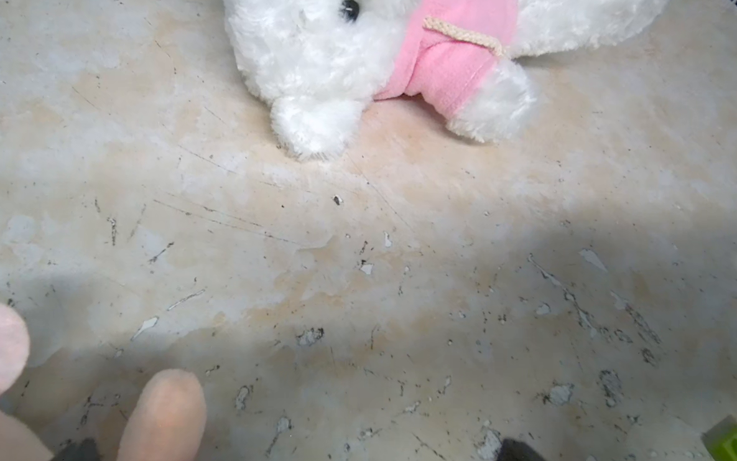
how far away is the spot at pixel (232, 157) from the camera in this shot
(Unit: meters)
0.254

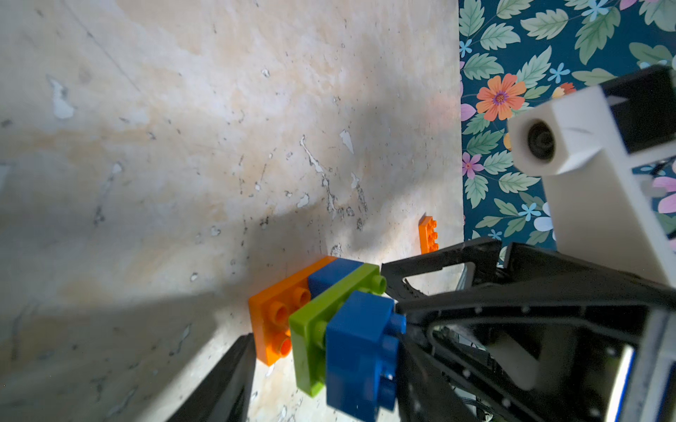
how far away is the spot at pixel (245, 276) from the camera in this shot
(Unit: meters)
0.114

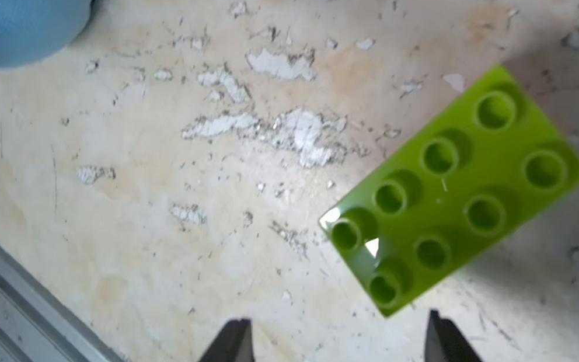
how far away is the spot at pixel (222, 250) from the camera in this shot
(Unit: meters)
0.182

